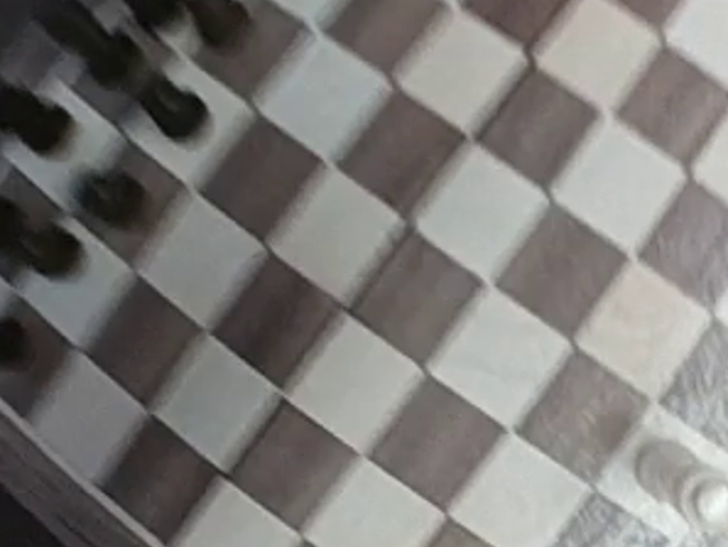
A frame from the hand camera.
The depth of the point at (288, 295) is 24.0 cm.
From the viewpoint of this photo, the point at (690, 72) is 23.0 cm away.
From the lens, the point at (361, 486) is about 23.4 cm away.
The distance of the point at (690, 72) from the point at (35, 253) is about 20.9 cm.
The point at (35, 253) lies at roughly 24.5 cm from the camera.
